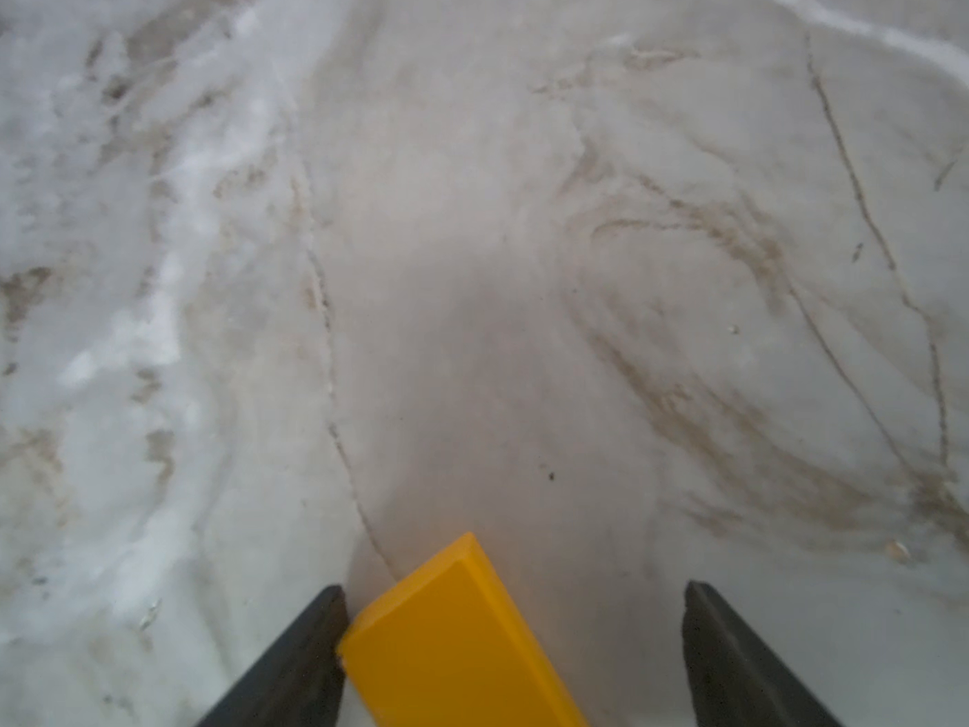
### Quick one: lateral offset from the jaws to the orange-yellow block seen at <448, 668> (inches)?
0.5 in left

